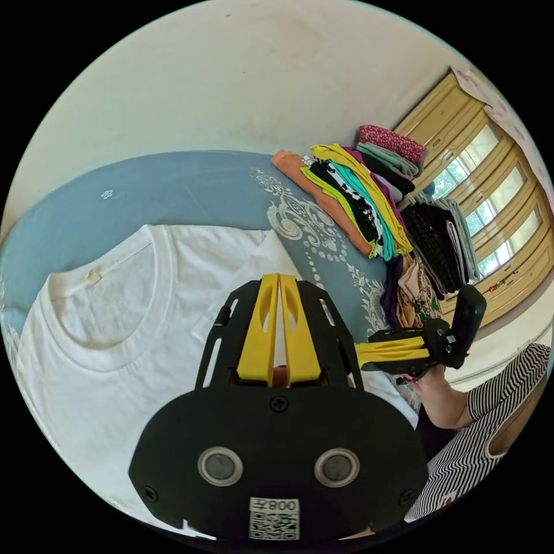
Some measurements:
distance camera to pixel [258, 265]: 27 centimetres
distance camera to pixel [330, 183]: 44 centimetres
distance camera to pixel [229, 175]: 37 centimetres
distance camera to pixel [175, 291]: 19 centimetres
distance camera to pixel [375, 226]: 42 centimetres
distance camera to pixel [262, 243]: 30 centimetres
